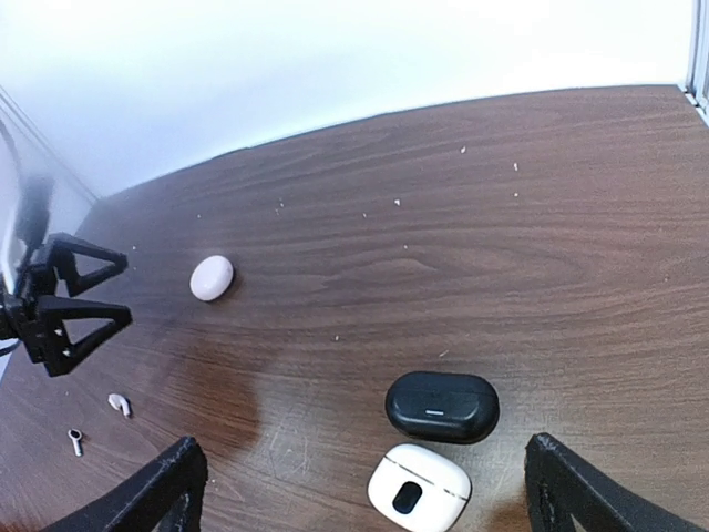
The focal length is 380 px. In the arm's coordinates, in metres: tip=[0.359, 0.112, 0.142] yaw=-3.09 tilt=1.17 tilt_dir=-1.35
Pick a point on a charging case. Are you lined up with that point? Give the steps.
Charging case: pixel (417, 488)
Going straight down, the gripper lands at: (442, 495)
Gap right in the picture ≈ -0.013 m
Gap up in the picture ≈ 0.006 m
Picture right, in the arm's axes = (cos(yaw), sin(yaw)) = (cos(-3.09), sin(-3.09)) = (-0.999, -0.052)
Picture up, in the arm's axes = (-sin(yaw), cos(yaw)) = (0.052, -0.999)
Move = gap right * picture right + gap up * picture up = -0.013 * (-0.999, -0.052) + 0.006 * (0.052, -0.999) = (0.013, -0.005) m
Goal = tip + move = (0.359, 0.112) + (0.013, -0.005) = (0.372, 0.107) m
Distance to move = sqrt(0.013^2 + (-0.005)^2) = 0.014 m
Lined up (within 0.02 m)? 0.014 < 0.02, so yes
